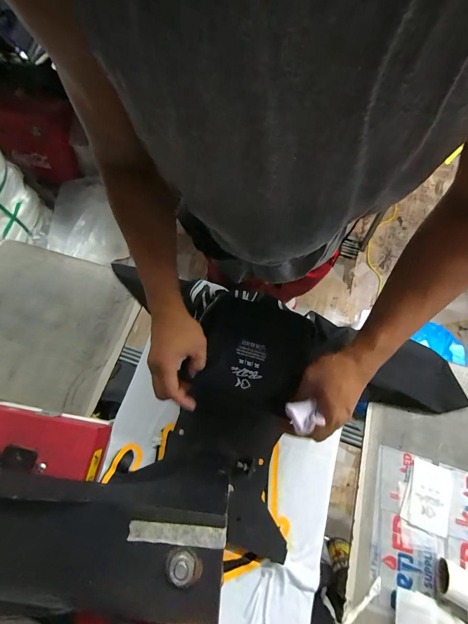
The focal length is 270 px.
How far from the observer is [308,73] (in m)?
0.181

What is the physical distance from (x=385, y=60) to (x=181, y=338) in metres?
0.327

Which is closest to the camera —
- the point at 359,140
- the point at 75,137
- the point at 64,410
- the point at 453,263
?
the point at 359,140

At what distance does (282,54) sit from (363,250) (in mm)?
1541

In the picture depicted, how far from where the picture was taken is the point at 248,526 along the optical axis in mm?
414

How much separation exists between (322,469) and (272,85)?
545mm

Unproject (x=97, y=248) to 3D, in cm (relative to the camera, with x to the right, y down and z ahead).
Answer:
(-71.3, -33.0, 137.1)

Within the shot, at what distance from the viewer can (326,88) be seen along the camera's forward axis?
0.188 metres

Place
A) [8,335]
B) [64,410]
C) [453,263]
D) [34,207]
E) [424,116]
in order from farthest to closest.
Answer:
[34,207] > [8,335] > [64,410] > [453,263] > [424,116]

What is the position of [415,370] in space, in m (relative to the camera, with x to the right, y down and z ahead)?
(0.356, 0.115, 0.525)

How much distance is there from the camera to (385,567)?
431mm

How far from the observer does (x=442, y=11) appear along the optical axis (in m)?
0.144

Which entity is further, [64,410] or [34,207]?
[34,207]

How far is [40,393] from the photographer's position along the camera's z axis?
510 mm

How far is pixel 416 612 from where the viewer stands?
399mm

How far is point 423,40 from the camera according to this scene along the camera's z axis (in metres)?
0.154

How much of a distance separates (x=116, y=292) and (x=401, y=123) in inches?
22.51

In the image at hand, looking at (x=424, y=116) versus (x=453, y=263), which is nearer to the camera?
(x=424, y=116)

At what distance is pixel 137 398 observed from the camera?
0.521 meters

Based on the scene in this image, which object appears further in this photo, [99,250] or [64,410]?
[99,250]

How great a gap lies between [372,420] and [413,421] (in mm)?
76

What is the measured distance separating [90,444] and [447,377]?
61.9cm

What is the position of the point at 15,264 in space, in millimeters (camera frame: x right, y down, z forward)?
(-508, -110, 613)
